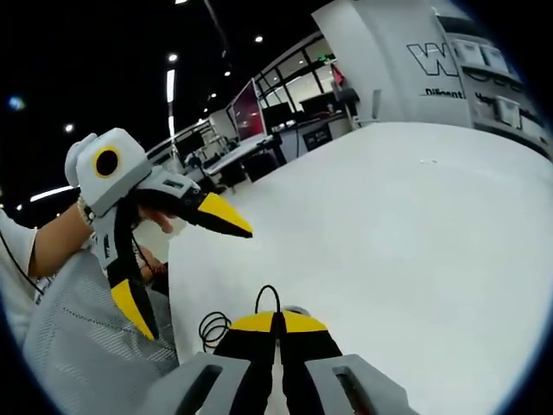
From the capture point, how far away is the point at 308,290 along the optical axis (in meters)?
0.186

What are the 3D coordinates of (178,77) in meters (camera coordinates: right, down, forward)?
(-1.682, -2.371, 2.016)

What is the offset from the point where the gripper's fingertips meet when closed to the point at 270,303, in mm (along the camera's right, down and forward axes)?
(-14, 32, 65)

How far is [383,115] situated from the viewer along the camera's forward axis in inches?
56.62

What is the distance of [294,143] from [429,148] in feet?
4.981

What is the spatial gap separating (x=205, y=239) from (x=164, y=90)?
336.0cm

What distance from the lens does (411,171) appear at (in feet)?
0.911

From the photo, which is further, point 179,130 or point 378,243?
point 179,130

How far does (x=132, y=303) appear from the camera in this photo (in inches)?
3.47

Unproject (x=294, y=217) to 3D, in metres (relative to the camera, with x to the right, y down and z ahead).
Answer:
(0.026, -0.003, 0.315)

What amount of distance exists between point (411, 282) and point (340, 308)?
76mm

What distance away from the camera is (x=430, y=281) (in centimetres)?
12.4

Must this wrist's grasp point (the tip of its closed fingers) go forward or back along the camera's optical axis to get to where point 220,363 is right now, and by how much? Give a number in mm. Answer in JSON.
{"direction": "back", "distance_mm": 77}

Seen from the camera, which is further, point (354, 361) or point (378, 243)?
point (378, 243)

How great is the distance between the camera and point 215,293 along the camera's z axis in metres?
0.233

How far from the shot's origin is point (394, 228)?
20.0 cm

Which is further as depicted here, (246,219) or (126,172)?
(246,219)

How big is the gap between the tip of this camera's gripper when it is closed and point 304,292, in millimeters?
66

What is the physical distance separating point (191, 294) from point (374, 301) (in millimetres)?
255

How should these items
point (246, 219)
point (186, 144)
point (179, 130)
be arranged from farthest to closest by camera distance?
point (179, 130) > point (186, 144) > point (246, 219)

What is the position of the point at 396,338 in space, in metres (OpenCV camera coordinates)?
(0.096, 0.098, 0.104)

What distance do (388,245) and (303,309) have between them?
122 millimetres

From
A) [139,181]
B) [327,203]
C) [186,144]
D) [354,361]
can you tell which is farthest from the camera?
[186,144]

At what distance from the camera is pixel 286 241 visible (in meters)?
0.270

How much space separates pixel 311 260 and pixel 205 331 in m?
0.162

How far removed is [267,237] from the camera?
298 mm

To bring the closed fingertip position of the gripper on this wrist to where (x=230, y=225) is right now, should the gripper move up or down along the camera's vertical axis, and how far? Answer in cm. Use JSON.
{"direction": "up", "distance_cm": 5.7}
